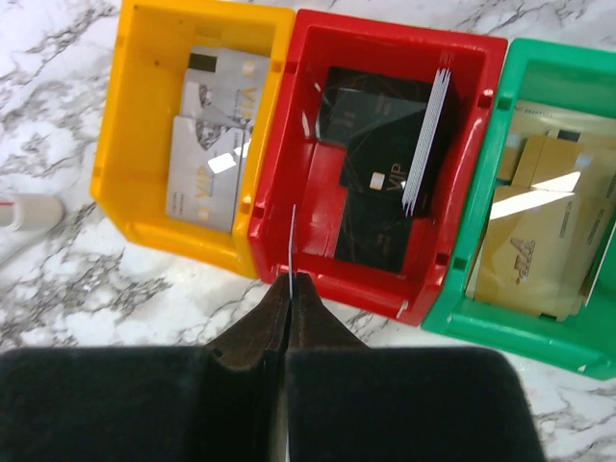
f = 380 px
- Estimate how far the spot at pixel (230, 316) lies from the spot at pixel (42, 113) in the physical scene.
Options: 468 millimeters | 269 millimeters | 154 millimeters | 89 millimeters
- 269 millimeters
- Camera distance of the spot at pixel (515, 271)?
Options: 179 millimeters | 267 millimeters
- 267 millimeters
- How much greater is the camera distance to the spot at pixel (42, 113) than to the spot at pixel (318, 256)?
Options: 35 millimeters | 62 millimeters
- 62 millimeters
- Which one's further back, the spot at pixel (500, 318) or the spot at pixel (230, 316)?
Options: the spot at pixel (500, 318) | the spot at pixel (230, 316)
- the spot at pixel (230, 316)
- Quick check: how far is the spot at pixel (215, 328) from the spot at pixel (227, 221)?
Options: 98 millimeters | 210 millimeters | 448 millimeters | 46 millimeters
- 98 millimeters
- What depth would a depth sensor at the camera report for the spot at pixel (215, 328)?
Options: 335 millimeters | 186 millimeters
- 335 millimeters
